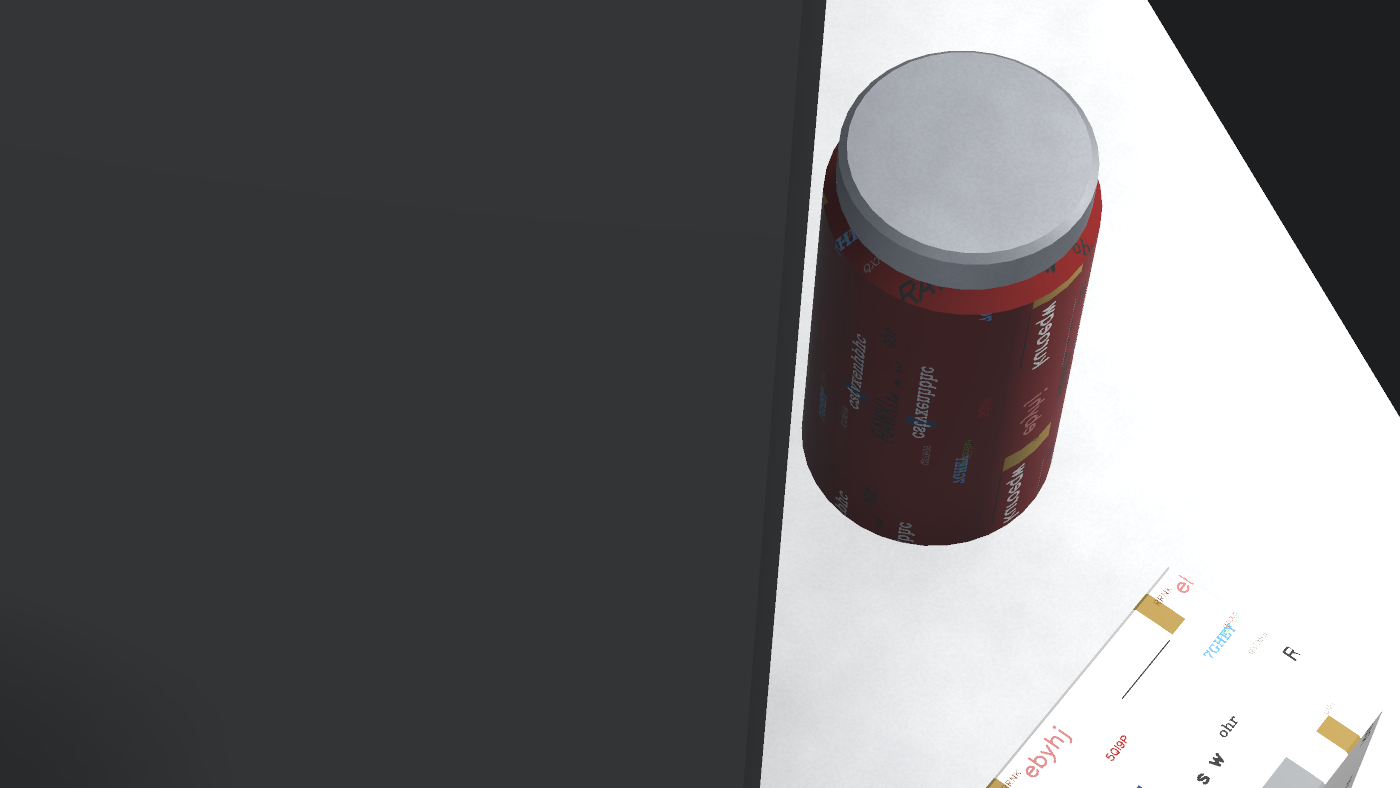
[request] What is the true 3D distance from the surface at 1031,708 to the jar at 948,295, in cm? Answer in a sentence.
[reply] The distance separating the surface at 1031,708 and the jar at 948,295 is roughly 13.8 cm.
[request] Along the viewing direction, how far away is the jar at 948,295, in cm? Answer in a sentence.
[reply] Measured from the camera, the jar at 948,295 is 89.7 cm away.
[request] From where this photo was taken, how far away is the surface at 478,175, in cm? Answer in a sentence.
[reply] From the viewpoint of this photo, the surface at 478,175 is 55.4 cm away.
[request] Identify whichever of the surface at 863,80 and the surface at 413,596 lies farther from the camera. Answer in a sentence.
[reply] Checking the surface at 863,80 against the surface at 413,596, the farther from the camera turns out to be the surface at 863,80.
[request] Measure how much further back the surface at 995,40 is relative to the surface at 1147,594. Report lengths in cm. Answer in a sentence.
[reply] With the surface at 1147,594 set to zero depth, the surface at 995,40 sits at 17.8 cm.
